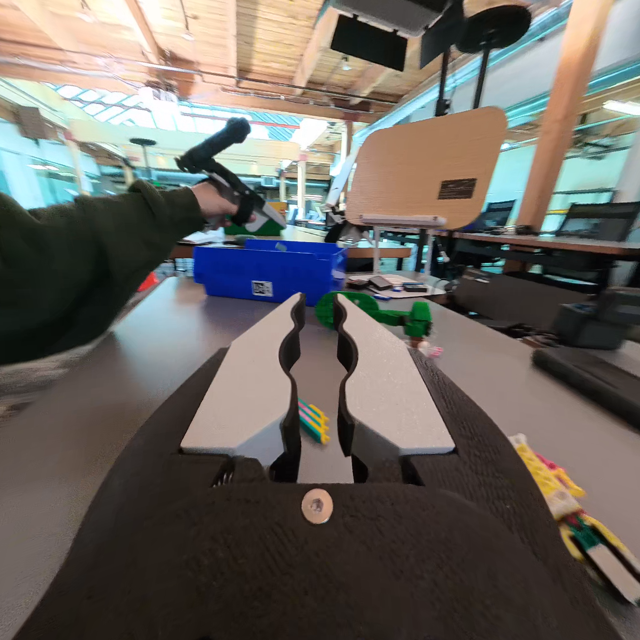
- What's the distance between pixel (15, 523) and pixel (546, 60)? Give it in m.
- 5.513m or so.
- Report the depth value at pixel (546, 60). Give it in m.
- The camera is 3.347m from pixel (546, 60).
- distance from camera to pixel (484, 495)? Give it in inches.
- I'd estimate 2.2in.
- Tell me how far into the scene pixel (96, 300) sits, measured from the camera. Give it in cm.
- Close to 34.9cm.
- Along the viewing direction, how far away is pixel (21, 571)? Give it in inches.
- That's 5.1in.
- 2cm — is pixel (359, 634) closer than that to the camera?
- nope
